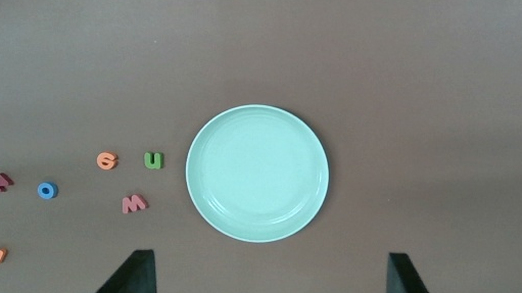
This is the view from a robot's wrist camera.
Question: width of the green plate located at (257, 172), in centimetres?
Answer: Approx. 19.8 cm

